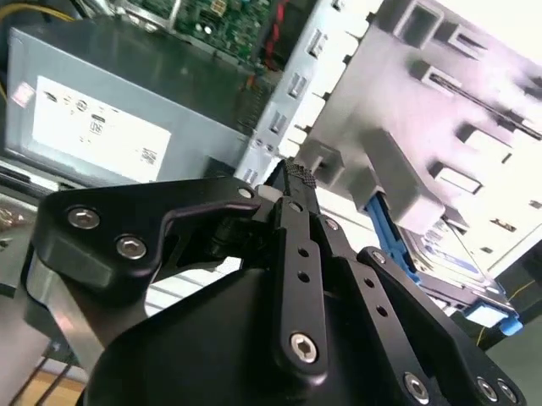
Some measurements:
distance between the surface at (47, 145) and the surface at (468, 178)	0.395 m
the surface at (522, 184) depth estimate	0.388 m
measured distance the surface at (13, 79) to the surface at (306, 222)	0.191 m
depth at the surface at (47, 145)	0.209 m
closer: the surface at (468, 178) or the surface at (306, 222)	the surface at (306, 222)
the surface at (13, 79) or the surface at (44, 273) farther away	the surface at (13, 79)
